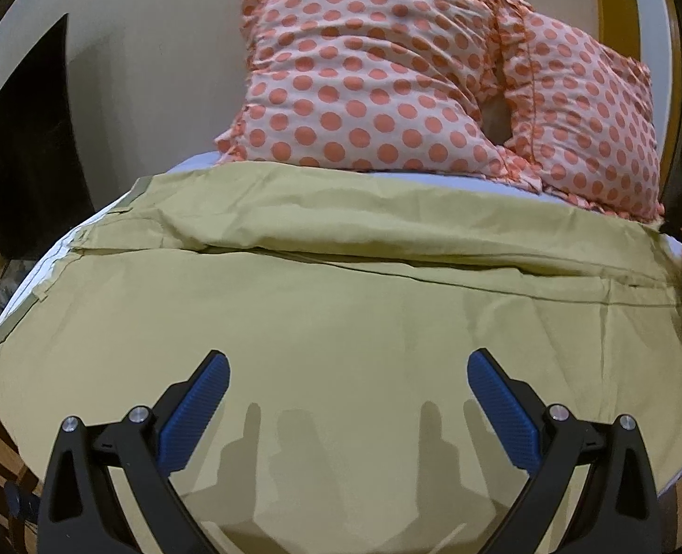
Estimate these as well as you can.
Q: Which sits in front relative to the camera, the point at (556, 182) or the point at (481, 351)?
A: the point at (481, 351)
Q: The point at (587, 372) — depth?
A: approximately 0.135 m
Q: Is the point at (341, 128) nearer the camera than the point at (351, 468), or is it the reverse?
A: the point at (351, 468)
